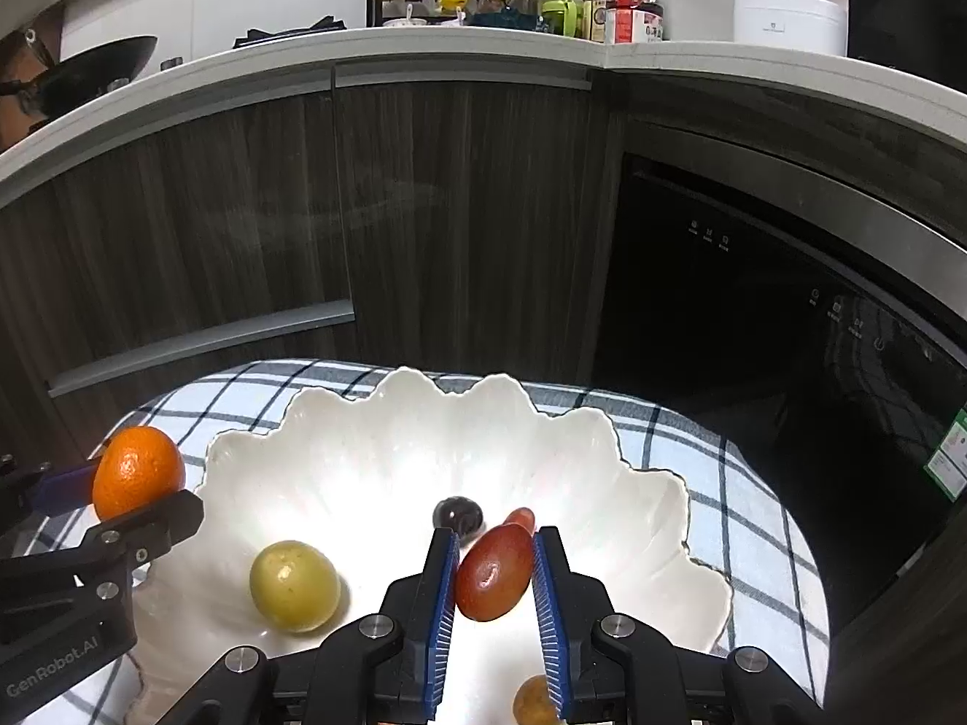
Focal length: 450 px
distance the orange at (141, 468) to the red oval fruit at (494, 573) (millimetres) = 133
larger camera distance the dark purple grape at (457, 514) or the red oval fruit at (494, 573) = dark purple grape
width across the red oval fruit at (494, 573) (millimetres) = 18
